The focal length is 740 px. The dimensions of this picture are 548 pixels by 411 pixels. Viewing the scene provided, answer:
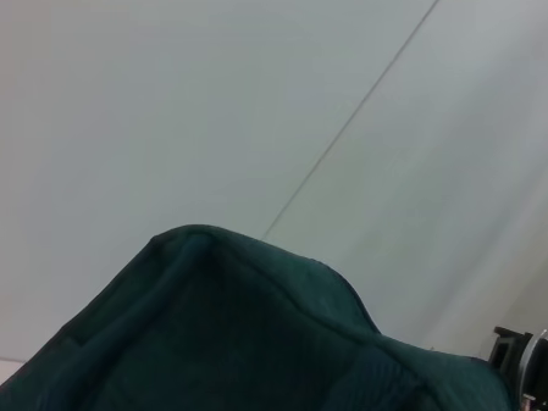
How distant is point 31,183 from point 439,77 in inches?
16.73

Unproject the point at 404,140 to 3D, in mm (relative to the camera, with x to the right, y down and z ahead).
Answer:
(131, -65, 748)

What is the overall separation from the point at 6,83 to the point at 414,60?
0.387 metres

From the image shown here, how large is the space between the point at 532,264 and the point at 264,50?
1077 mm

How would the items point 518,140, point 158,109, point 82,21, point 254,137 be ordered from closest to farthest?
point 82,21 → point 158,109 → point 254,137 → point 518,140

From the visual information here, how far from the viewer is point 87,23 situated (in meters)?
0.409

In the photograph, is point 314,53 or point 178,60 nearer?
point 178,60

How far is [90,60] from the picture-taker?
0.424 metres

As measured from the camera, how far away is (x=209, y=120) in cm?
52.4

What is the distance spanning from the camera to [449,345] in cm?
132.6

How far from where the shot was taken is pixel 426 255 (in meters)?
0.983

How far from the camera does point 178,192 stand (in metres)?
0.548

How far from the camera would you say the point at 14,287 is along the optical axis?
0.493m

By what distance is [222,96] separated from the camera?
51.8cm

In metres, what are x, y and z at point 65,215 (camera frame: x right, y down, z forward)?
(-0.135, 0.006, 0.484)

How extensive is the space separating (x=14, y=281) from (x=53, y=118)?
123 millimetres

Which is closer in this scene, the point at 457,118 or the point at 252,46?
the point at 252,46
